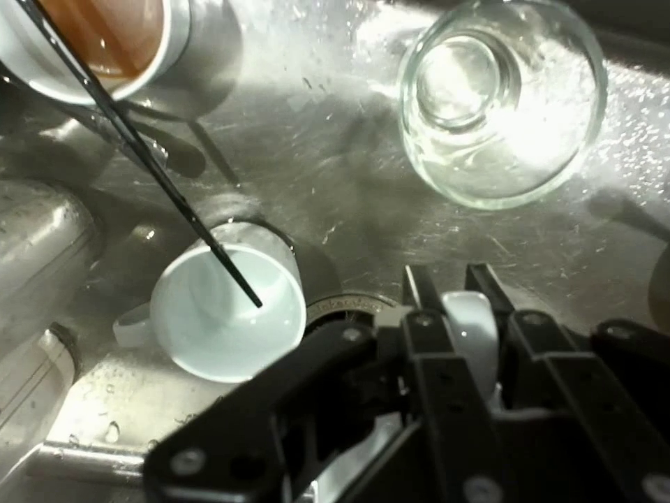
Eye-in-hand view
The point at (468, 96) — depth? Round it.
0.30 m
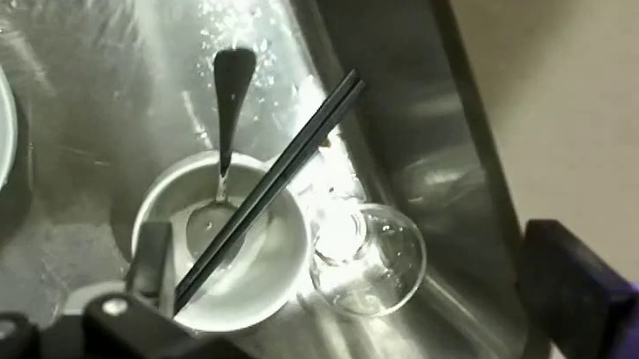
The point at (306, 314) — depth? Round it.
0.48 m
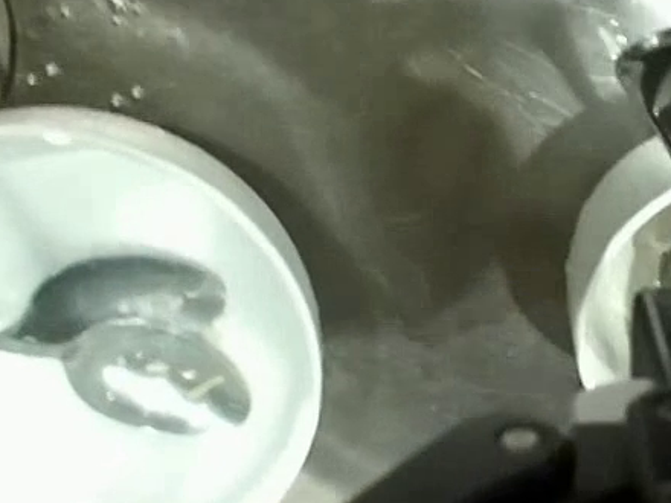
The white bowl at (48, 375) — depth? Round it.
0.40 m
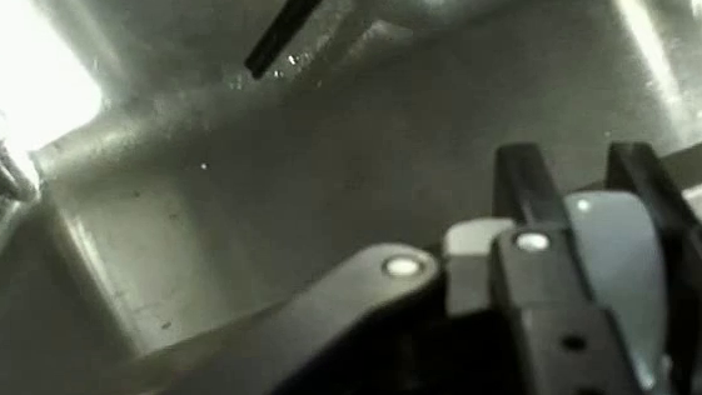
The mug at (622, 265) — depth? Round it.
0.13 m
